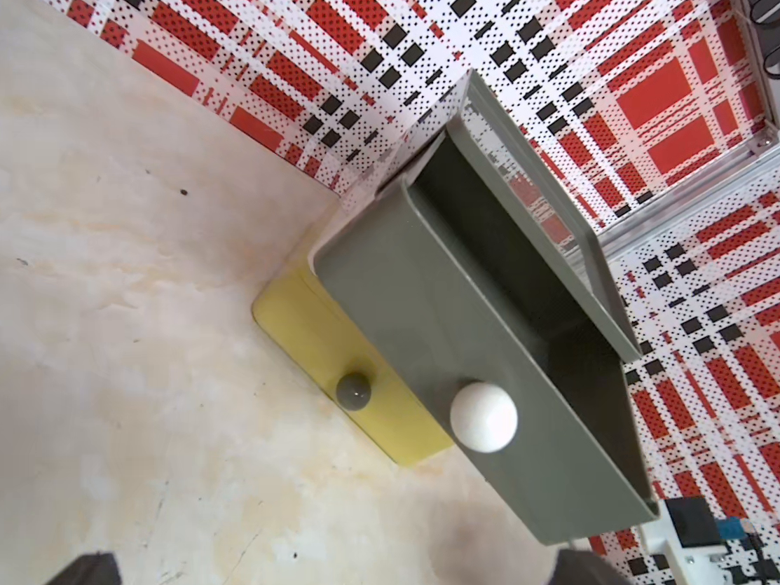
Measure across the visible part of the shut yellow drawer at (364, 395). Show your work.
Physical size ~ 20.0 cm
Edge pixels: (273, 279), (417, 462)
Apparent size = sqrt((417 - 273)**2 + (462 - 279)**2) = 233 px
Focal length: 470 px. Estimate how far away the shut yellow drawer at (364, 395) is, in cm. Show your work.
Depth = focal length * physical size / apparent size = 470 * 20.0 / 233 = 40.3 cm
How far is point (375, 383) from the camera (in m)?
0.390
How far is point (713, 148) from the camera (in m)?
0.670
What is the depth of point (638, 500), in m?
0.218
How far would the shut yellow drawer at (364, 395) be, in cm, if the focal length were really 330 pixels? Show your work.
Depth = focal length * physical size / apparent size = 330 * 20.0 / 233 = 28.3 cm
